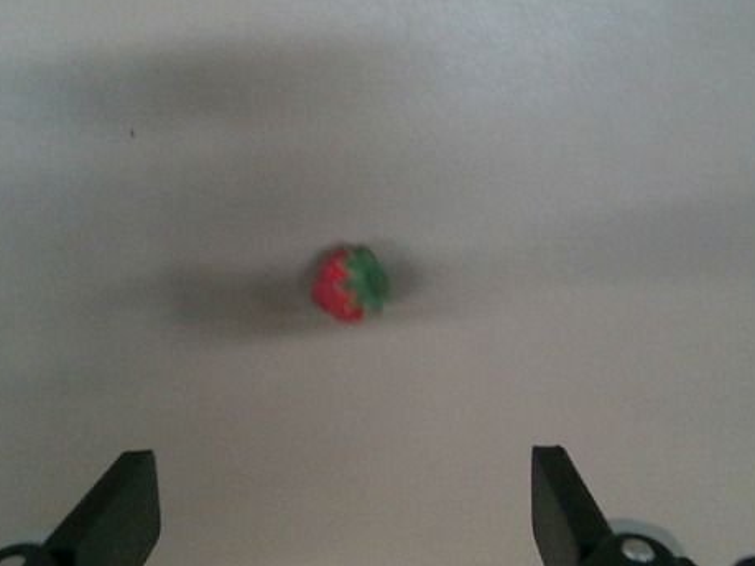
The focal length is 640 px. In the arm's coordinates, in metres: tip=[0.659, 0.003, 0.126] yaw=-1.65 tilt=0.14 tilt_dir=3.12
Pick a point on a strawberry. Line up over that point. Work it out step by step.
Strawberry: at (352, 285)
Spot straight below the gripper: (356, 301)
Error right in the image ≈ -0.002 m
Error up in the image ≈ 0.007 m
Image right, in the arm's axes = (cos(yaw), sin(yaw)) = (cos(-1.65), sin(-1.65)) = (-0.079, -0.997)
Image up, in the arm's axes = (-sin(yaw), cos(yaw)) = (0.997, -0.079)
Move = error right × image right + error up × image up = -0.002 × (-0.079, -0.997) + 0.007 × (0.997, -0.079) = (0.007, 0.001) m
New position = tip + move = (0.659, 0.003) + (0.007, 0.001) = (0.666, 0.004) m
Distance to move = √(0.007² + 0.001²) = 0.007 m
Lined up before moving (within 0.02 m)? 0.007 < 0.02, so yes
